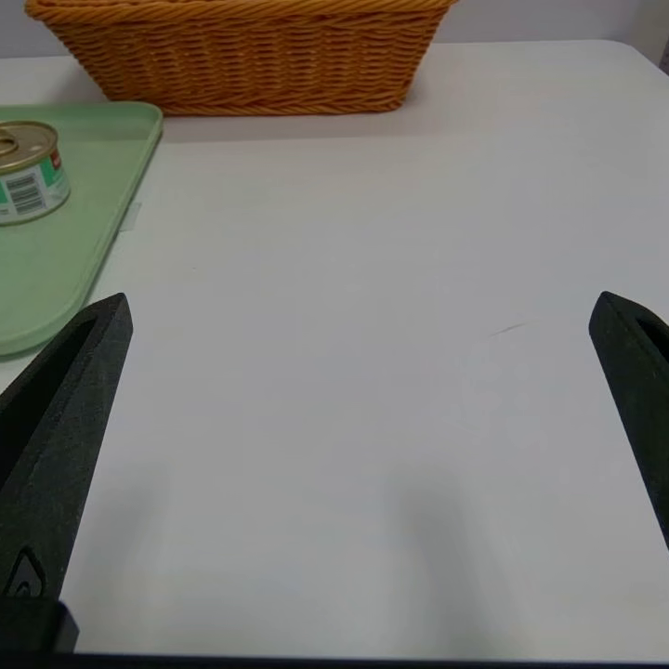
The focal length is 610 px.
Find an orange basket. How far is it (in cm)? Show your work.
Pixel: (201, 57)
Opposite edges: (76, 57), (422, 57)
Span in the image = 422 - 76 = 346 px
True span ~ 23.9 cm
Depth = focal length * true span / span in the image = 610 * 23.9 / 346 = 42.1 cm
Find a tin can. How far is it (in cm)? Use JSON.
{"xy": [2, 161], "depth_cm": 32.6}
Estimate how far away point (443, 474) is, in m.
0.210
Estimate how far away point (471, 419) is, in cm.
22.8
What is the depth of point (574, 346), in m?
0.255
